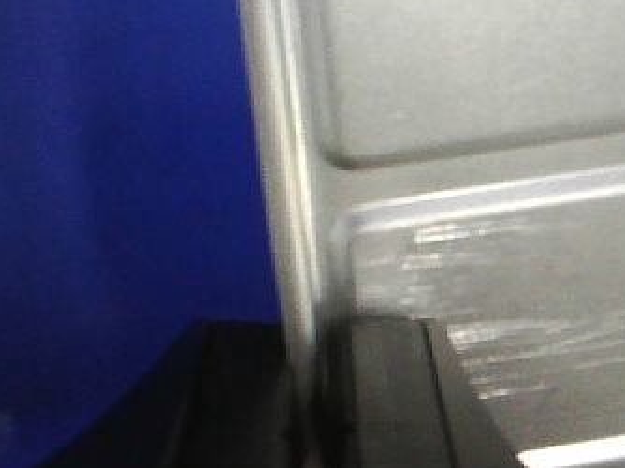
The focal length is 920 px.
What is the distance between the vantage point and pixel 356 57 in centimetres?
11.9

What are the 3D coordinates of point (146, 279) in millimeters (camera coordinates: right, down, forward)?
(-56, 15, 316)

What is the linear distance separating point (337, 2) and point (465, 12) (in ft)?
0.054

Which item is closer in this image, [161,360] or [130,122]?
[161,360]

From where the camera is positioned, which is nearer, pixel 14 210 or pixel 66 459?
pixel 66 459

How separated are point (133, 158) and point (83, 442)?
23.7 cm

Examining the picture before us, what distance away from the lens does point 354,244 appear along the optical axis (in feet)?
0.404

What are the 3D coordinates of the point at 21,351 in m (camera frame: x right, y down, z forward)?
(-0.097, 0.039, 0.313)

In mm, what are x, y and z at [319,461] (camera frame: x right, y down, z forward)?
(1, 25, 105)

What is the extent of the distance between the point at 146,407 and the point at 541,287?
0.063m

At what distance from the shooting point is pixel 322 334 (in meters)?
0.114

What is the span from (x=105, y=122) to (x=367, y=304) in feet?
0.684

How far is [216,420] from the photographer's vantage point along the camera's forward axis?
9.1cm

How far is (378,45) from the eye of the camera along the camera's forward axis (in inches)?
4.67

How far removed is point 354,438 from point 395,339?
0.081 ft

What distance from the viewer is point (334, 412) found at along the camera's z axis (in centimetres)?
10.0

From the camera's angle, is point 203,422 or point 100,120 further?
point 100,120

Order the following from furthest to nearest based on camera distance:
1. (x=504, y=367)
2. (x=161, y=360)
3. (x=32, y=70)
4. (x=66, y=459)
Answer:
(x=32, y=70) > (x=504, y=367) > (x=161, y=360) > (x=66, y=459)

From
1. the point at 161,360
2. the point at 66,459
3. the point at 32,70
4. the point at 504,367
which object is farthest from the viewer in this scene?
the point at 32,70

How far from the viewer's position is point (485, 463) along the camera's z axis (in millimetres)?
85

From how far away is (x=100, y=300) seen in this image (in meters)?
0.315

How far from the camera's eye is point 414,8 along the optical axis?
0.387 feet

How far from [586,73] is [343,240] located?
0.128 ft
